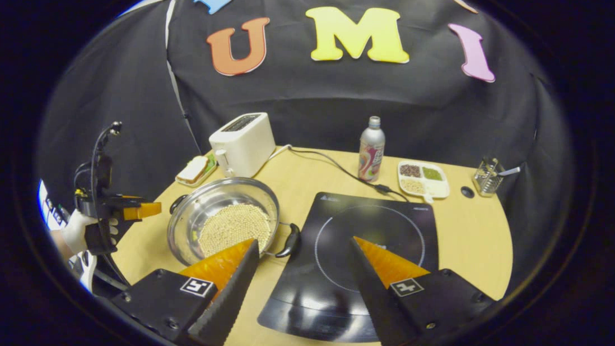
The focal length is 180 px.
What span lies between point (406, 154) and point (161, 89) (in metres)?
1.158

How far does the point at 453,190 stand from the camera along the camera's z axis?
40.7 cm

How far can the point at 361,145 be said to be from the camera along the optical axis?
0.458 metres

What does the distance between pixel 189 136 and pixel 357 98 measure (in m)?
0.862

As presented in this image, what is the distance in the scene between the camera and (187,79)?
66.3 cm

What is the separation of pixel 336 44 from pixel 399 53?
0.743 ft

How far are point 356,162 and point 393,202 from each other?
0.253m

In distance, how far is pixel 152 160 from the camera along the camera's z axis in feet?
2.006

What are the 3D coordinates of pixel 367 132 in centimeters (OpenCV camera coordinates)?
(15.4, -11.8, 43.2)

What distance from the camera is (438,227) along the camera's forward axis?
326 millimetres

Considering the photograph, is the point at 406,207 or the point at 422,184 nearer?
the point at 406,207

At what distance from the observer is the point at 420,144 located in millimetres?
606

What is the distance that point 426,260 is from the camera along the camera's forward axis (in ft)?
0.773

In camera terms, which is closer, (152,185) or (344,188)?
(344,188)

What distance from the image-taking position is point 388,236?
0.301 meters

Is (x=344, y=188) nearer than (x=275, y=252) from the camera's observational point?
No

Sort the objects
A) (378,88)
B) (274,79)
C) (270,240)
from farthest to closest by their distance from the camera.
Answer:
(274,79) > (378,88) > (270,240)

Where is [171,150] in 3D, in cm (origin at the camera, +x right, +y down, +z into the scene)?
(-69.0, -13.0, 71.4)

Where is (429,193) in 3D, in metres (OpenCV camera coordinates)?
(0.334, 0.062, 0.408)

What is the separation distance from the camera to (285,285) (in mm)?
253

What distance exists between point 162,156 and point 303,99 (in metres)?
0.735

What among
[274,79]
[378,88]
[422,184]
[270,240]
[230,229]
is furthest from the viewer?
[274,79]

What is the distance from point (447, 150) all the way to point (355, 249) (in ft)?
2.361
